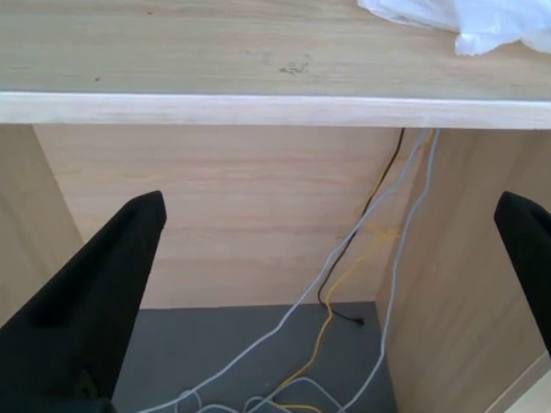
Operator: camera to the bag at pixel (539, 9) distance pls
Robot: 24.0 centimetres
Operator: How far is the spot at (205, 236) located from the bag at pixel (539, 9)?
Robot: 87.0 centimetres
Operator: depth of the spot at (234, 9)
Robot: 32.2 centimetres
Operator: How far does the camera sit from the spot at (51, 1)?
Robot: 31.1 centimetres
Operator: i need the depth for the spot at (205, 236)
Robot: 103.0 centimetres
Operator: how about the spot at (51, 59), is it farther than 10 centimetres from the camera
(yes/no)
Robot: yes
